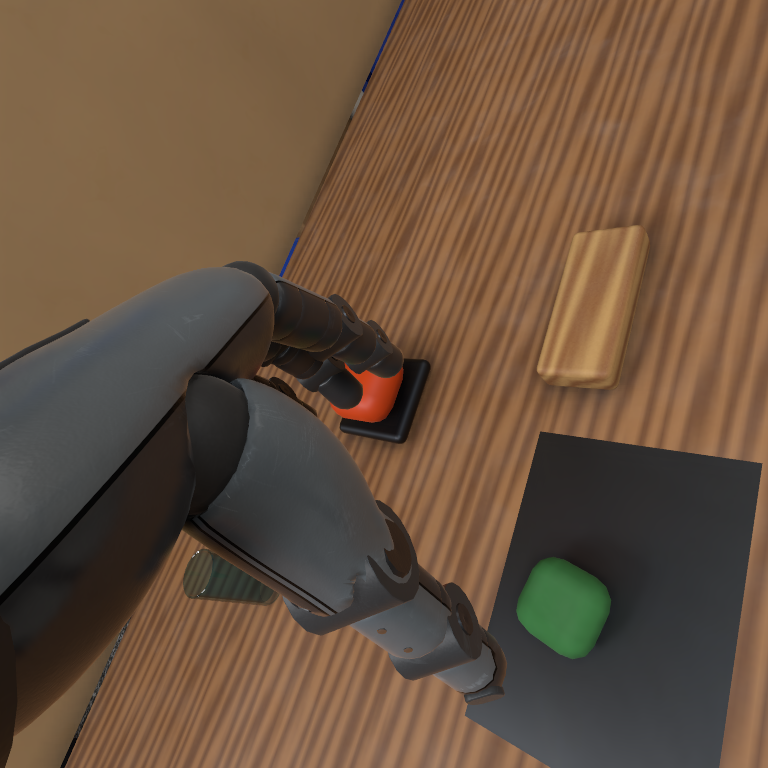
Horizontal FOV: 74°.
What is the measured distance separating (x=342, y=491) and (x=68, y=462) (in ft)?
0.154

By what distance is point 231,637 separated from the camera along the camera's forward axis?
1.769 feet

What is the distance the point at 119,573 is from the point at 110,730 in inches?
28.02

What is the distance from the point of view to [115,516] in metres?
0.062

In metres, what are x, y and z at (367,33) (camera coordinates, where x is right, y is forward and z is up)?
(-0.029, 0.901, 0.618)

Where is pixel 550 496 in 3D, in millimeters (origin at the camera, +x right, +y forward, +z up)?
(130, 398, -88)

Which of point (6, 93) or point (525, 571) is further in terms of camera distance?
point (6, 93)

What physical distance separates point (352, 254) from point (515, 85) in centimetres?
29.3

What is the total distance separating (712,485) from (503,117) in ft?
1.629

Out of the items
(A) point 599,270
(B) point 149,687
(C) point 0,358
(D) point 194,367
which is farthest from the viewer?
(B) point 149,687

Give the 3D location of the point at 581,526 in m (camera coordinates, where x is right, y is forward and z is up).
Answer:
(0.145, 0.375, -0.104)

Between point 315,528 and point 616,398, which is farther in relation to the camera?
point 616,398

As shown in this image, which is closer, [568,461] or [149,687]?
[568,461]

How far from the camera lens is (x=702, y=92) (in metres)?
0.469

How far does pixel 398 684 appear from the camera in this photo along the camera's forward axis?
1.339ft

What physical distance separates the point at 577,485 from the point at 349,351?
276 millimetres

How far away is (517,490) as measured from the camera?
1.365 feet

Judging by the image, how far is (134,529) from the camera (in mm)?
64

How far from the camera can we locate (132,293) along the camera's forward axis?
64.2 cm

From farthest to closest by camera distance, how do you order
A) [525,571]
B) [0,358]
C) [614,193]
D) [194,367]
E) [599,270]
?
[0,358] → [614,193] → [599,270] → [525,571] → [194,367]

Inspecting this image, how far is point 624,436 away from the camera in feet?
1.256

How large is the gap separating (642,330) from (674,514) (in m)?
0.147

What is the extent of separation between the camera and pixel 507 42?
2.268 ft
